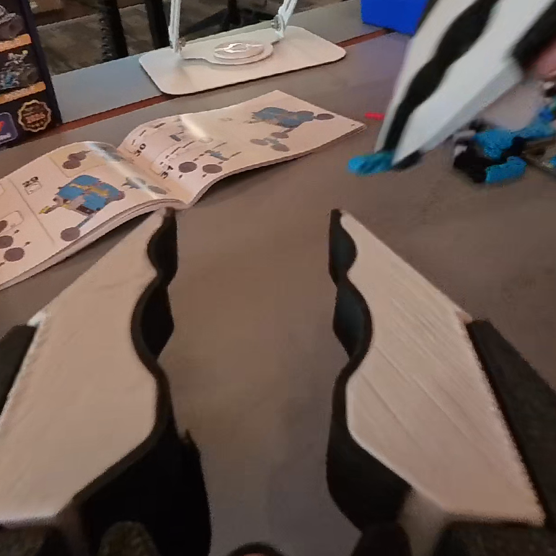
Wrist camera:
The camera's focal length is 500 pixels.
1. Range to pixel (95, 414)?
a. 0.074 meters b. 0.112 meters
a
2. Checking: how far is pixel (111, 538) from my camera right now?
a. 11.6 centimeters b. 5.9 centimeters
b
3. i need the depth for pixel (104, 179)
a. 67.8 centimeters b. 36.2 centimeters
b
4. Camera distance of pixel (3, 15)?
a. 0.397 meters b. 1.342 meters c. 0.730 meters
a
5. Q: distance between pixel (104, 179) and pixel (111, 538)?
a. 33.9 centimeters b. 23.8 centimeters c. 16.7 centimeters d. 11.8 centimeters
a
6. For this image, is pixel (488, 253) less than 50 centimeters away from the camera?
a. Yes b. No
a
